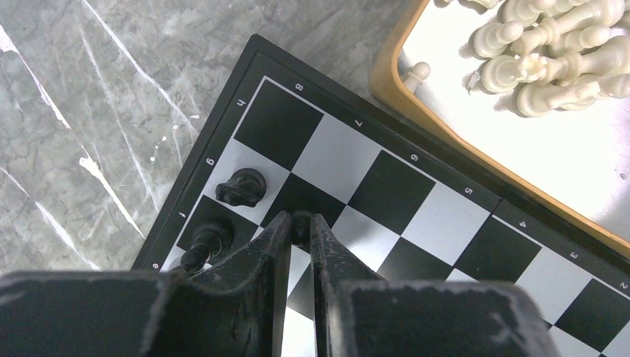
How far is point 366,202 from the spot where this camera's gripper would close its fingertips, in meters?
0.03

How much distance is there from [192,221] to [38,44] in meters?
0.12

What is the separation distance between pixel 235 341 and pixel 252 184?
0.10 metres

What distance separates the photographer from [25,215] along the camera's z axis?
0.591ft

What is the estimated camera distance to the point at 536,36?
142mm

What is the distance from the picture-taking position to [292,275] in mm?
165

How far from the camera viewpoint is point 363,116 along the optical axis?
15.0cm

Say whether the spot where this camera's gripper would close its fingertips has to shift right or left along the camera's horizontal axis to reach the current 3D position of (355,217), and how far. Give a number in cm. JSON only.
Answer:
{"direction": "right", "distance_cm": 2.6}

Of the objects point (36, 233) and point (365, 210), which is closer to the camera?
point (365, 210)

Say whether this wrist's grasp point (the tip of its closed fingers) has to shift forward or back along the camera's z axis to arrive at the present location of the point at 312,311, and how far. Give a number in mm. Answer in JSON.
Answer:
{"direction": "forward", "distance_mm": 19}

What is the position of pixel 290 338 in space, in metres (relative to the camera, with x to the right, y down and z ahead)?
(-0.012, 0.084, 0.170)

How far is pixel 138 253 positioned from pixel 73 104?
0.09m

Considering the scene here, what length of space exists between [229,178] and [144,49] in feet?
0.26

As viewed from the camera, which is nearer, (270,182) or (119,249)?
(270,182)

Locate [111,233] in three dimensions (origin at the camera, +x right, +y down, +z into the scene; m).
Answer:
(-0.115, 0.030, 0.181)

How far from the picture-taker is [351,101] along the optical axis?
0.489 feet

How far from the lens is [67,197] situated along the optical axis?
17.7cm

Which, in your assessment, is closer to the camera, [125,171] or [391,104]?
[391,104]

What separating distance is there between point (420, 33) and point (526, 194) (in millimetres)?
93

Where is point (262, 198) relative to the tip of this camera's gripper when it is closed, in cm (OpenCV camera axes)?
(-1.9, -0.9, 0.5)

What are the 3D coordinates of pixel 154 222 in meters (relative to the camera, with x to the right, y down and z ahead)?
(-0.090, 0.023, 0.179)

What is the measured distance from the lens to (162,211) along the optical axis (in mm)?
161

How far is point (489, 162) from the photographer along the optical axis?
0.12 meters

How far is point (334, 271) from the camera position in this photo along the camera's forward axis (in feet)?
0.27

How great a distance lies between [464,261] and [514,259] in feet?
0.08
